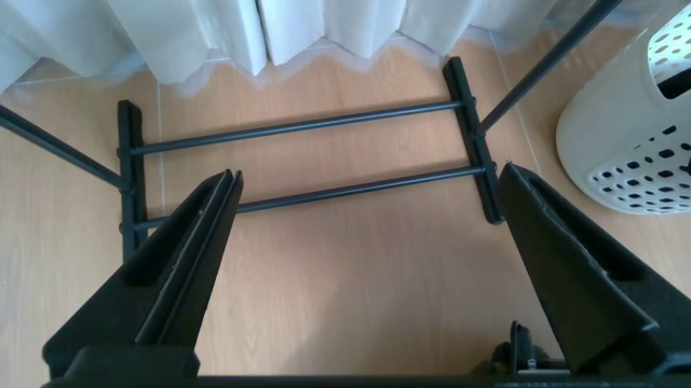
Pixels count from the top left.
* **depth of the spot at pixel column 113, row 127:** 78.7 cm
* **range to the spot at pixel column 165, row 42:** 66.5 cm
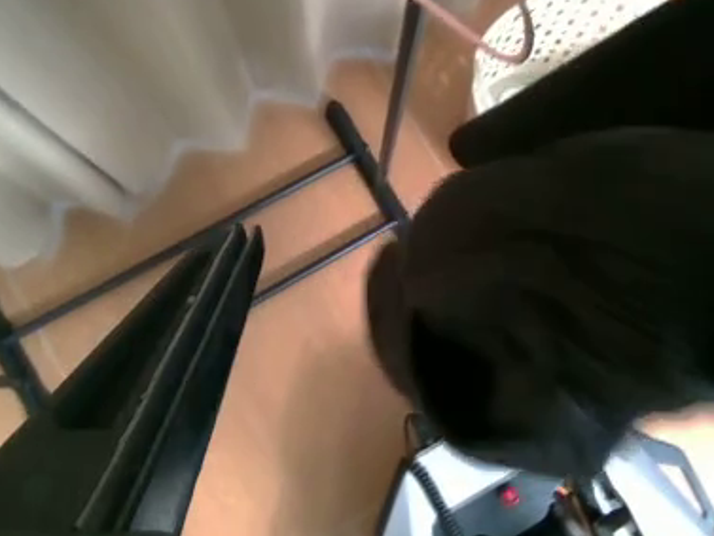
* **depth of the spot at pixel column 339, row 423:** 122.6 cm
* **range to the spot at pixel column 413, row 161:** 132.1 cm
